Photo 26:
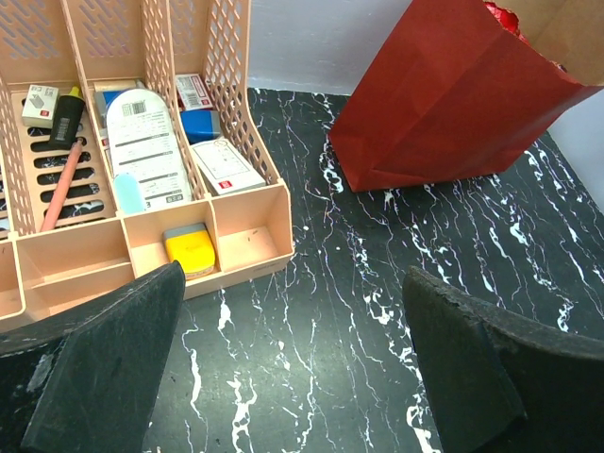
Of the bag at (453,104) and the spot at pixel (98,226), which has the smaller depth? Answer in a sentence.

The nearer one is the spot at pixel (98,226).

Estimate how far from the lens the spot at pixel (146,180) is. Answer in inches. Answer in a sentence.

It's roughly 15.9 inches from the lens.

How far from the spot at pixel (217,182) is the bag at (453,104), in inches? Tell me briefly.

Around 10.2 inches.

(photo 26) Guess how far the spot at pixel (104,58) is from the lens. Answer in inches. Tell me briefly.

Roughly 17.8 inches from the viewpoint.

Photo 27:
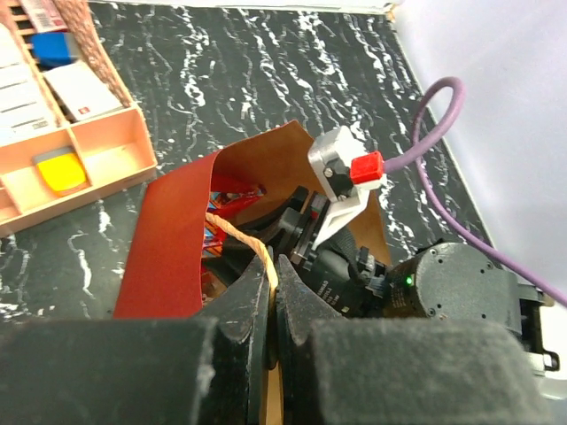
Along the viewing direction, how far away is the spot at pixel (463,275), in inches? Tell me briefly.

7.9 inches from the camera.

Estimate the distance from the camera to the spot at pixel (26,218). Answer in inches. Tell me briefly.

Around 15.4 inches.

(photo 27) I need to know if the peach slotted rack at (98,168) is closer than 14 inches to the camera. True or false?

false

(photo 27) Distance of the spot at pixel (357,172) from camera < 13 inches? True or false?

true

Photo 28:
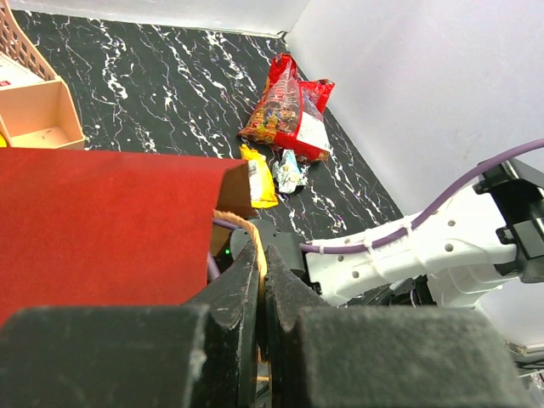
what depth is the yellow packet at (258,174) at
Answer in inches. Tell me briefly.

Looks like 23.7 inches.

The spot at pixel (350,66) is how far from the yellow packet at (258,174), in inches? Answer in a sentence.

That's roughly 18.8 inches.

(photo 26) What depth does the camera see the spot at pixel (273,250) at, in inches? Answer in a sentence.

The spot at pixel (273,250) sits about 17.4 inches away.

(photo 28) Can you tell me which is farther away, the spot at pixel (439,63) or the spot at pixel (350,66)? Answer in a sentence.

I'd go with the spot at pixel (350,66).

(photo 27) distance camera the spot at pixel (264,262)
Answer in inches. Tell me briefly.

Close to 5.0 inches.

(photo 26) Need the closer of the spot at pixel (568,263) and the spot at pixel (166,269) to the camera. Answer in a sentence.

The spot at pixel (166,269) is closest.

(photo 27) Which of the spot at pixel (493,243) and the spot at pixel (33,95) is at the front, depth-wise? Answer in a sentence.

It's the spot at pixel (33,95).

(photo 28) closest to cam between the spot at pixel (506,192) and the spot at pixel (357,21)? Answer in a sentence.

The spot at pixel (506,192) is in front.

